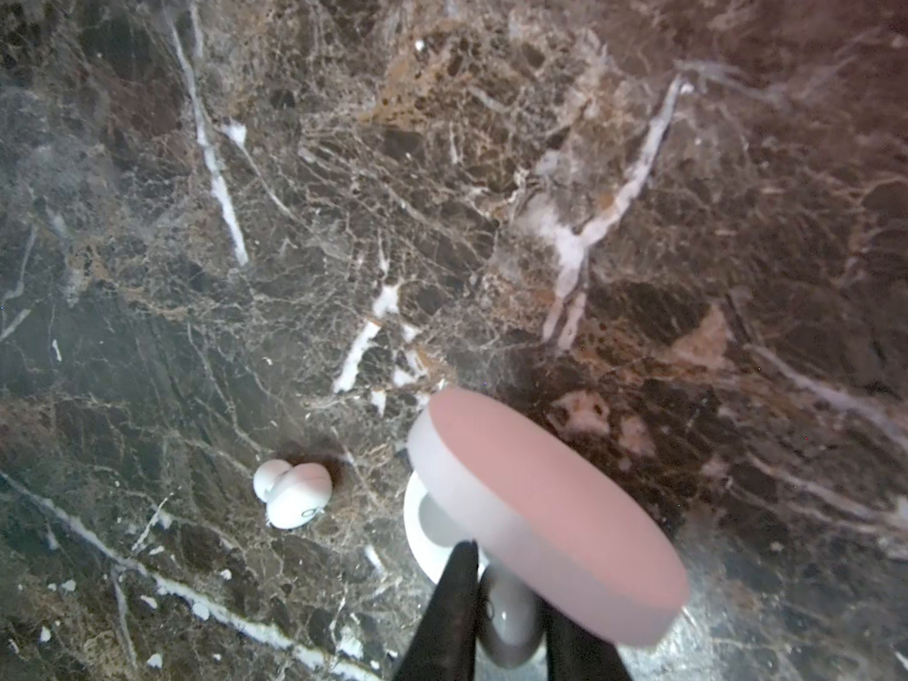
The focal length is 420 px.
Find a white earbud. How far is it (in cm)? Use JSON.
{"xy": [292, 489], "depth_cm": 12.6}
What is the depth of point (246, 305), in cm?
14.6
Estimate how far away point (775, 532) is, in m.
0.102
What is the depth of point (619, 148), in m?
0.108
